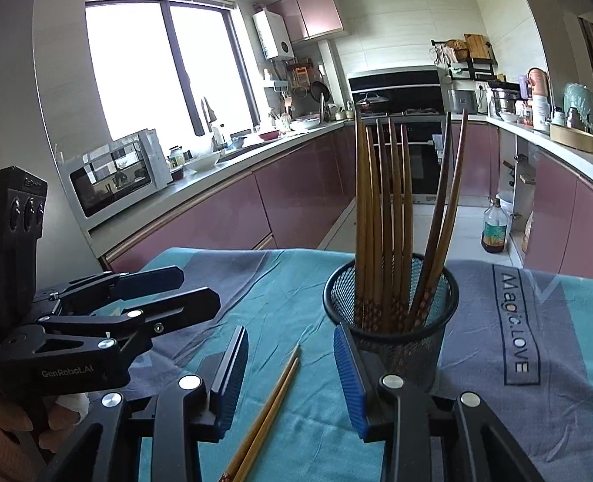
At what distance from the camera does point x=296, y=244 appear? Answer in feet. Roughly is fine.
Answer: Around 5 feet
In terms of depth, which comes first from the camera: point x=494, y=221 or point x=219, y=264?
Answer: Point x=219, y=264
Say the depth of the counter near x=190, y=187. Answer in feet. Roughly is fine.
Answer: Around 3 feet
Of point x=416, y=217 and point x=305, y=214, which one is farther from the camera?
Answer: Point x=416, y=217
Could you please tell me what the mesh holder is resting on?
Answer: The blue and grey cloth
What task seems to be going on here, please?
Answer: Putting chopsticks into a holder
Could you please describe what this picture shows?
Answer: Black gripper jaws are held over a cloth-covered table with chopsticks and a black mesh holder, in a kitchen with pink cabinets.
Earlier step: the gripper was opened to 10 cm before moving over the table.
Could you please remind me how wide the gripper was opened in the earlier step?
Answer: The gripper was opened to 10 cm.
